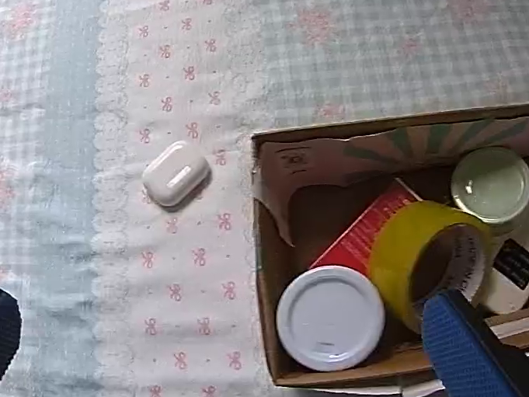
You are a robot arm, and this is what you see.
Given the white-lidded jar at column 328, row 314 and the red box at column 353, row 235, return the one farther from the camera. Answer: red box
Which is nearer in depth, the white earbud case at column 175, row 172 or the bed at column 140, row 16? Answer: white earbud case
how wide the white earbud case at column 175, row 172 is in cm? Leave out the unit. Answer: 6.0
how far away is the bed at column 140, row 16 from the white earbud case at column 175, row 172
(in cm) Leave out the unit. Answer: 18.4
